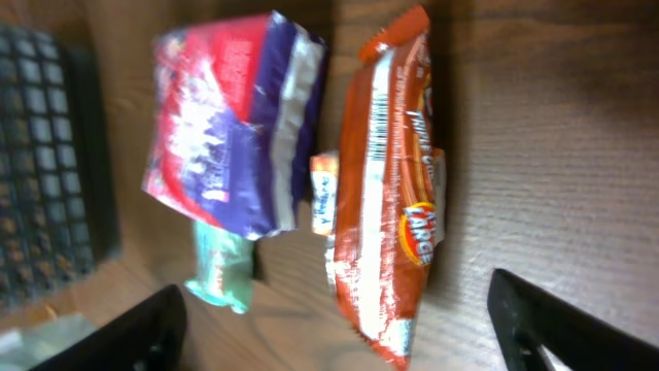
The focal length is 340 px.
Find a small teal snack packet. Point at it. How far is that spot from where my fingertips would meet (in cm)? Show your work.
Where the fingertips would meet: at (325, 306), depth ≈ 9.5 cm
Small teal snack packet: at (220, 287), depth ≈ 27.2 cm
Ahead = object depth − fingertip depth = 27.2 − 9.5 = 17.7 cm
Right of the fingertips ≈ -8.6 cm
Down from the fingertips ≈ 4.9 cm
Total distance = √(ahead² + right² + down²) = √(17.7² + (-8.6)² + 4.9²) = 20.3 cm
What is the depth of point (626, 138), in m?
0.131
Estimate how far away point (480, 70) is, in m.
0.160
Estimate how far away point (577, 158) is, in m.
0.142
